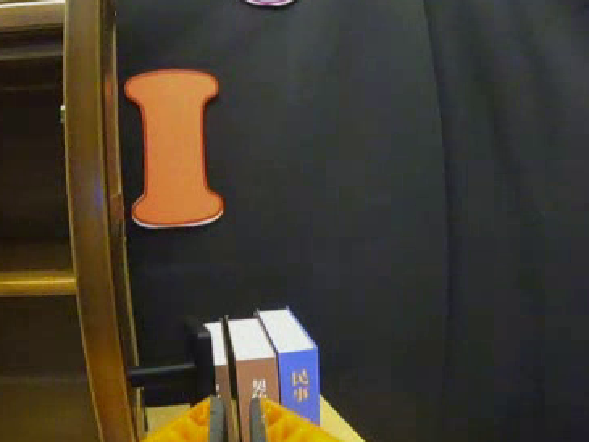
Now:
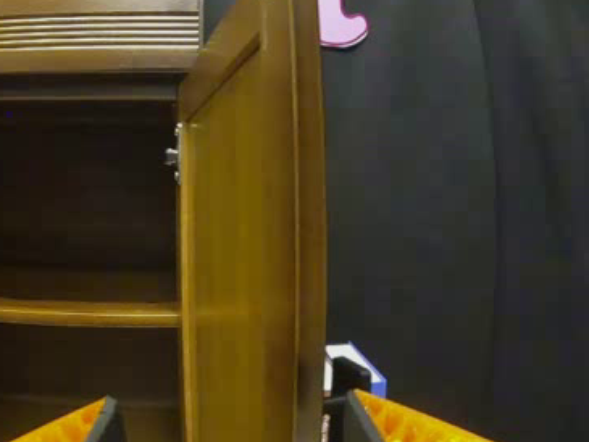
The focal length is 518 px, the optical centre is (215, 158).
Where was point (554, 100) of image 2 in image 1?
[499, 54]
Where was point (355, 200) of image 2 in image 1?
[295, 162]
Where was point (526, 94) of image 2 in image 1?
[471, 48]
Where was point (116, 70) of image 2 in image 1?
[7, 29]
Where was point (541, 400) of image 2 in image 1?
[504, 364]
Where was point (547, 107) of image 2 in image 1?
[493, 60]
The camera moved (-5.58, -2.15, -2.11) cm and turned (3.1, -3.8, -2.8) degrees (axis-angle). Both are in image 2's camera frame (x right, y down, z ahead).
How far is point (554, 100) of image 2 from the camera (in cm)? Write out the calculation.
Match in image 1: (499, 54)
Lens distortion: too large to triangulate
Depth ≈ 83.5 cm
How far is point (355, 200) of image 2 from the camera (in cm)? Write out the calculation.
Match in image 1: (295, 162)
Lens distortion: too large to triangulate
Depth ≈ 94.2 cm
